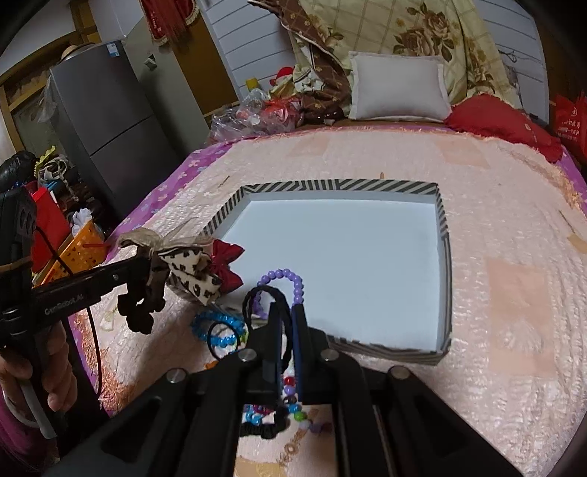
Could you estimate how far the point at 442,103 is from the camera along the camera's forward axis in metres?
0.60

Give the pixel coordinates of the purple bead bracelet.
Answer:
[285, 283]

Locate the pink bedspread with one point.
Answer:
(516, 294)

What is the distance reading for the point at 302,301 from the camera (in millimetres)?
234

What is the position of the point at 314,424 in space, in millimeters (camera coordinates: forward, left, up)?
(141, -20, -152)

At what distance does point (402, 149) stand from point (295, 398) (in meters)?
0.49

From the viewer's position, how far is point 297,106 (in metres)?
0.87

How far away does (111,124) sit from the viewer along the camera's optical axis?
2.954ft

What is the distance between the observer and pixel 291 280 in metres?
0.26

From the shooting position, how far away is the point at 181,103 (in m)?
1.33

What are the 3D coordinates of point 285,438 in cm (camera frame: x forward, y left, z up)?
(13.6, 0.4, -16.6)

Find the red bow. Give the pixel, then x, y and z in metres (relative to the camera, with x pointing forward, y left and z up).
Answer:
[225, 264], at (0.303, 0.093, -0.036)

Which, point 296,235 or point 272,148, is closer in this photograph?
point 296,235

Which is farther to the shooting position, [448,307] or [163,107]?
[163,107]

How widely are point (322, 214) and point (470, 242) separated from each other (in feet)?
0.70

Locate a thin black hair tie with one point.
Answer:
(264, 294)

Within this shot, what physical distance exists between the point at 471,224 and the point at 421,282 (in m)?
0.13

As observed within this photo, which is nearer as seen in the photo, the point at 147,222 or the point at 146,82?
the point at 147,222

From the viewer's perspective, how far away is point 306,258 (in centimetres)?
28.1

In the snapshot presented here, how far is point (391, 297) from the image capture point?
0.21 meters

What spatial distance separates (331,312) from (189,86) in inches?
64.29

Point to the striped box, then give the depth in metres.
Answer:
(443,264), 0.196 metres
